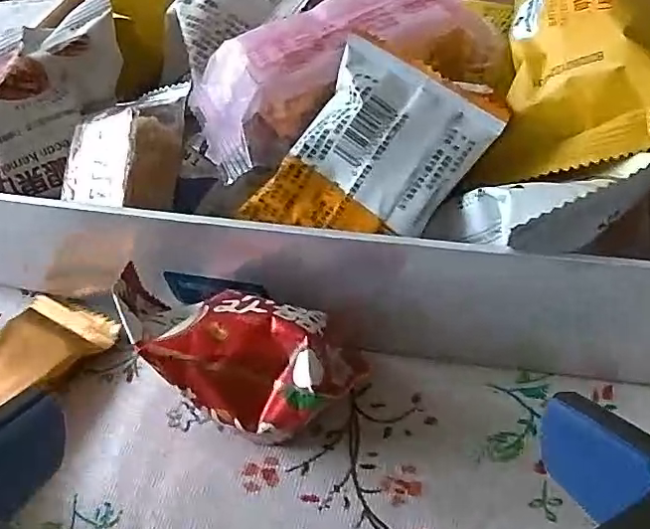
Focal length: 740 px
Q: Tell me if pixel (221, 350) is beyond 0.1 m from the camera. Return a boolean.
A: true
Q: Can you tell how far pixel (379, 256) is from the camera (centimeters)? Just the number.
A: 17.5
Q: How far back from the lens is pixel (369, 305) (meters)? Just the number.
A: 0.190
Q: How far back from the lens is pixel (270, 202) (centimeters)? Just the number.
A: 20.9
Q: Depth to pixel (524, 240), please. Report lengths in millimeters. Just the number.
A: 160
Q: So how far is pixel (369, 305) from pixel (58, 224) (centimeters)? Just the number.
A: 9.3
